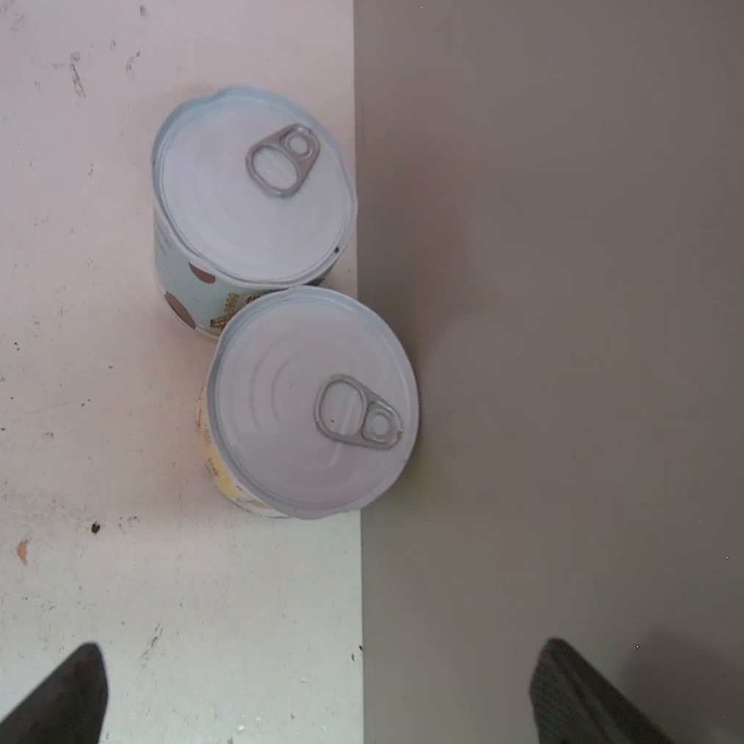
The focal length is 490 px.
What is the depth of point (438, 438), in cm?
16.8
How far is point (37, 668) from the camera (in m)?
0.179
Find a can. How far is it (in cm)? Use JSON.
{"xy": [250, 177], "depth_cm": 17.8}
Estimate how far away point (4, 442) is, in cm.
19.1
